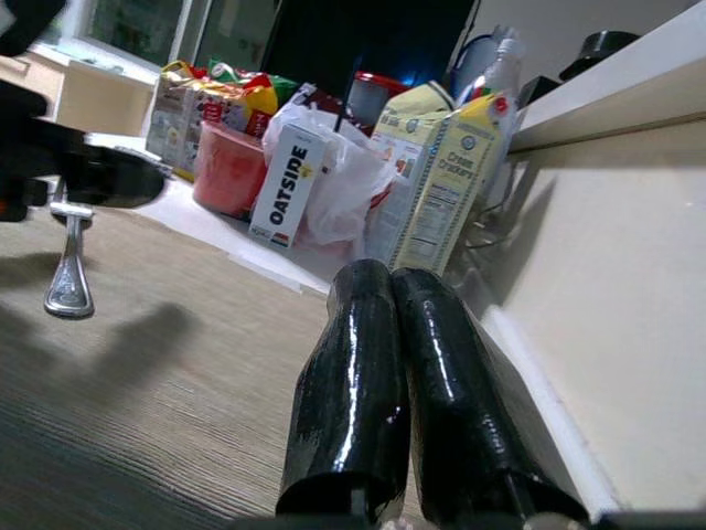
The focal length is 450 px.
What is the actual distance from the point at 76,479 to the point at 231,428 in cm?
5.4

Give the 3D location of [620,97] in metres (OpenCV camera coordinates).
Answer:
(0.156, -0.094, 0.256)

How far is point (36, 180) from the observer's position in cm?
20.1

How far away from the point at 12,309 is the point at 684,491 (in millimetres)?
274

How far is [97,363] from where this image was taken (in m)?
0.19

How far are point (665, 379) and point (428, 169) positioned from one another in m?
0.29

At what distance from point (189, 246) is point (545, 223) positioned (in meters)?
0.30

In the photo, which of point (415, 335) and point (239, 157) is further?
point (239, 157)

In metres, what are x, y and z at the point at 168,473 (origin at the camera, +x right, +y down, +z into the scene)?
(-0.063, 0.073, 0.151)

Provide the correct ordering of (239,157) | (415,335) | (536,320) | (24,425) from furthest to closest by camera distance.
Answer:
(239,157), (536,320), (24,425), (415,335)

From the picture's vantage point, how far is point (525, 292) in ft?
1.19

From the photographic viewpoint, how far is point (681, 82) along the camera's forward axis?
0.676 feet

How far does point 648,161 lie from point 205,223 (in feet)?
1.18

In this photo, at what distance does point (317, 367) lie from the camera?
66 mm

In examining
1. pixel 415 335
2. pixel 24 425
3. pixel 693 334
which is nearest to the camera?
pixel 415 335

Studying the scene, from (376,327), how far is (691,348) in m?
0.16

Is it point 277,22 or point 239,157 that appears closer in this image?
point 239,157

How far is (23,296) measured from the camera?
0.21 metres

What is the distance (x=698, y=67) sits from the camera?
189 mm

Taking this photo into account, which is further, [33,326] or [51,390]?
[33,326]

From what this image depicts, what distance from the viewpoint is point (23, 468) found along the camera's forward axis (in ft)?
0.46

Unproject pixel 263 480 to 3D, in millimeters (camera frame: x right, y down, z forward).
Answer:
(-33, 82, 162)

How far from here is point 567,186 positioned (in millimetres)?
369
